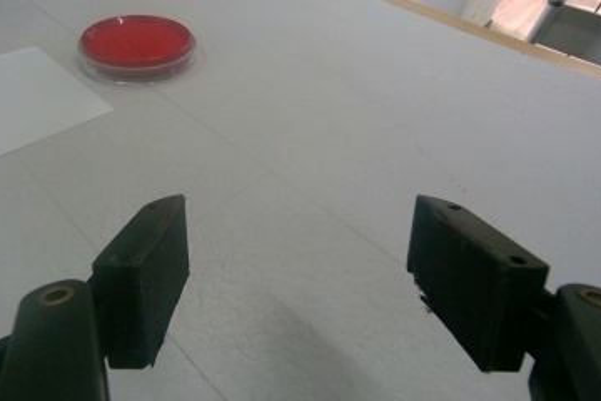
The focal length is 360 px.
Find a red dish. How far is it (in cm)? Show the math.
Location: (136, 45)
Edges: (79, 46), (192, 46)
Apparent span = 192 - 79 = 113 px
Physical span ≈ 7.5 cm
Distance from the camera = focal length * physical span / apparent span = 360 * 7.5 / 113 = 23.9 cm
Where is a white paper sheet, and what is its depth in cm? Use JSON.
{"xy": [2, 101], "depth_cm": 21.6}
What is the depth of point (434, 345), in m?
0.14
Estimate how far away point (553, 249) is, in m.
0.18
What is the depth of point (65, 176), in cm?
18.0
